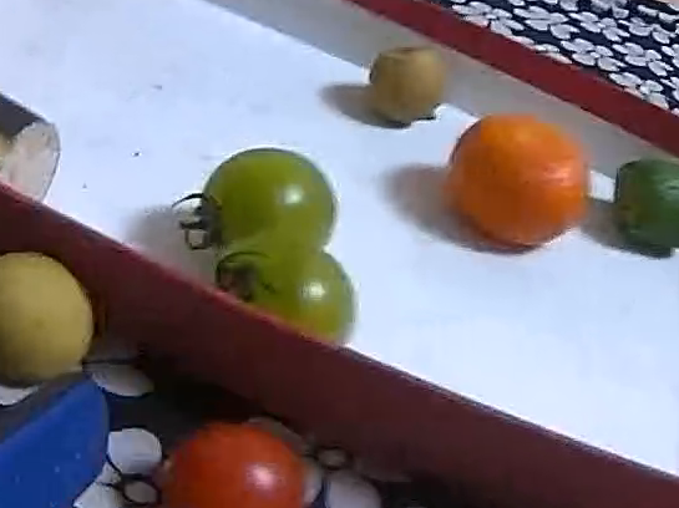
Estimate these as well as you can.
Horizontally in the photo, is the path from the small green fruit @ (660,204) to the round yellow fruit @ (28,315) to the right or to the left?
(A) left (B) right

A

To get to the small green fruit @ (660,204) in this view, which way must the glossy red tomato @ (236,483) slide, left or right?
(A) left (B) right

B

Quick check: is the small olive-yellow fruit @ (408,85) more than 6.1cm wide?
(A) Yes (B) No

B

